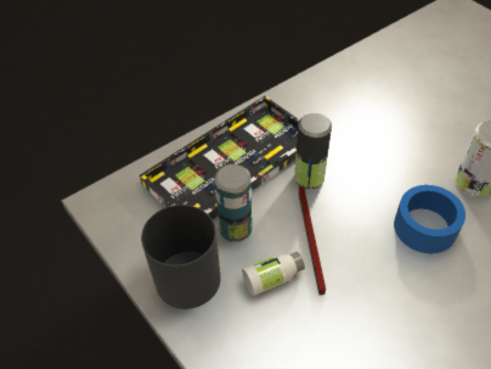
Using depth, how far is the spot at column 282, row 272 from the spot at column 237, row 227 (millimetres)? 101
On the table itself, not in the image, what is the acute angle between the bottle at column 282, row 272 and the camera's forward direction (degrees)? 67
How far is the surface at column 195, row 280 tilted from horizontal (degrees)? 90
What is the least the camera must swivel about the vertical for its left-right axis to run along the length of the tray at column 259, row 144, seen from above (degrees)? 42
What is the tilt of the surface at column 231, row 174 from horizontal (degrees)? 0
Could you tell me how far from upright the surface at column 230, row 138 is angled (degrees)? 89
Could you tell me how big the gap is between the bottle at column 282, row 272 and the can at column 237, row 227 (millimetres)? 60
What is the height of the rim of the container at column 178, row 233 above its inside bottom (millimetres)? 118
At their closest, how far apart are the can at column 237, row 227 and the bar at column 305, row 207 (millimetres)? 86
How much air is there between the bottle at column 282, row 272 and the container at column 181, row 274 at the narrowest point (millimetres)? 33
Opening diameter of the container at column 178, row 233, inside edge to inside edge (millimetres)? 98
